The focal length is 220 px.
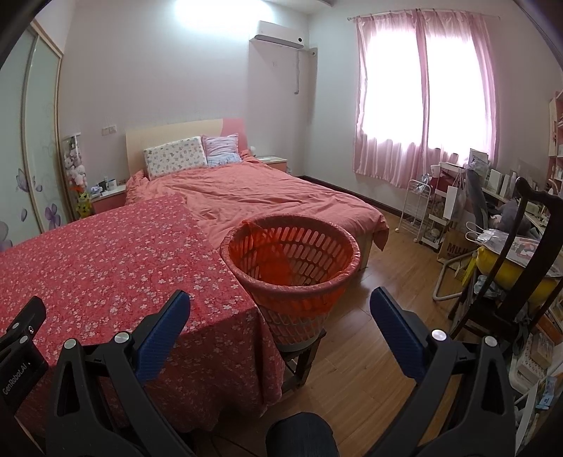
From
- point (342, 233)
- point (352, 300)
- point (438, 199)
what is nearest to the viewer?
point (342, 233)

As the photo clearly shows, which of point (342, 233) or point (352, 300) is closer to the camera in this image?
point (342, 233)

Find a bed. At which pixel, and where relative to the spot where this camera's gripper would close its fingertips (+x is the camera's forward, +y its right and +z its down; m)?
(267, 197), offset (1.160, -0.080, -0.228)

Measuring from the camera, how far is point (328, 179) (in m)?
2.916

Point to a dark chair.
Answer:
(536, 263)

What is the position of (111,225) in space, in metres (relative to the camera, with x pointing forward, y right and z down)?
(0.440, -0.441, -0.011)

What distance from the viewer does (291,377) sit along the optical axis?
2.265 ft

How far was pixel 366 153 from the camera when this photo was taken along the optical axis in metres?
2.271

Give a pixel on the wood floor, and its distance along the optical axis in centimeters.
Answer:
(369, 352), 83.2 centimeters

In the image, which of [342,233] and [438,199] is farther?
[438,199]

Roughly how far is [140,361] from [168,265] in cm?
29.4

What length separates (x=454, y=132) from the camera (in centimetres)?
136.9

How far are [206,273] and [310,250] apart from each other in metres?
0.285

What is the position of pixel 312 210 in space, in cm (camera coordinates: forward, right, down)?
(111.9, 16.4, -9.9)

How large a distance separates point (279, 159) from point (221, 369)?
99.95 inches

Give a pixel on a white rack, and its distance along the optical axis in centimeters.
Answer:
(419, 211), 190.5 centimeters

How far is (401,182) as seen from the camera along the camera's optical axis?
1959mm

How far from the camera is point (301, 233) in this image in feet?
1.710

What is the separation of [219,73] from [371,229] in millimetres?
2326

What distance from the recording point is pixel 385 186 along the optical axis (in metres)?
2.238

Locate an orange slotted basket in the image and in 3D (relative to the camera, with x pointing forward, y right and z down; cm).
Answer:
(292, 271), at (56.1, 2.9, 10.9)

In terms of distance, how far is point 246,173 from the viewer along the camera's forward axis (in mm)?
1850
